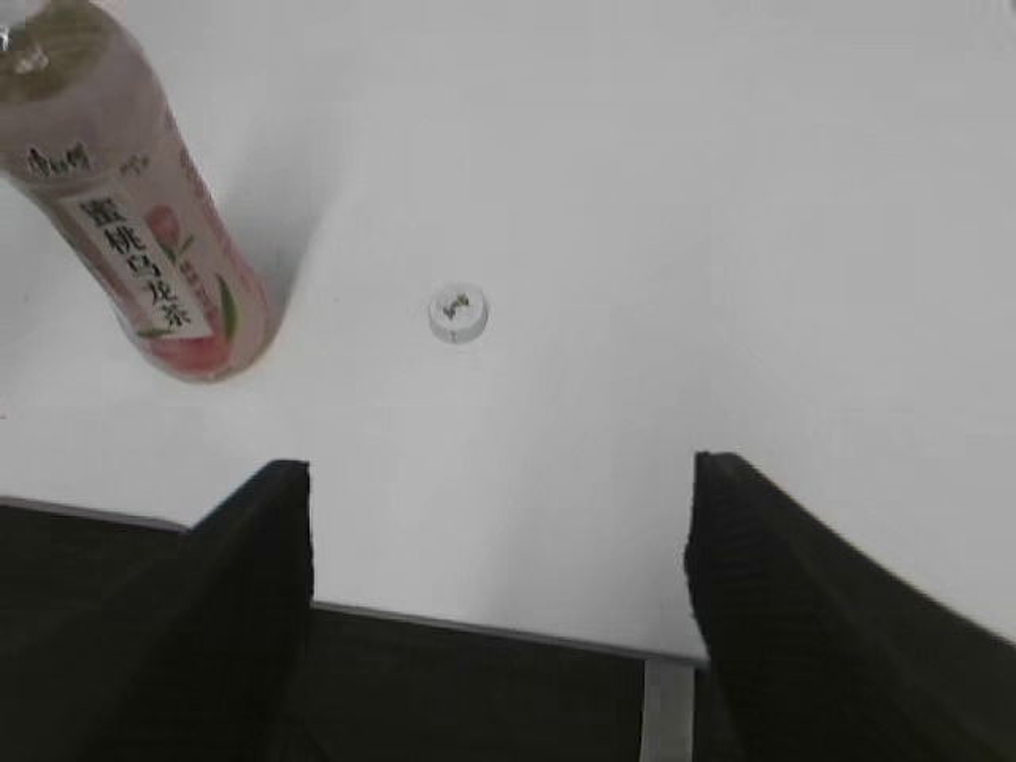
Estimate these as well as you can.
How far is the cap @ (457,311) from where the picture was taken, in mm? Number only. 395
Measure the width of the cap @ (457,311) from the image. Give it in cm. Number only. 3.1
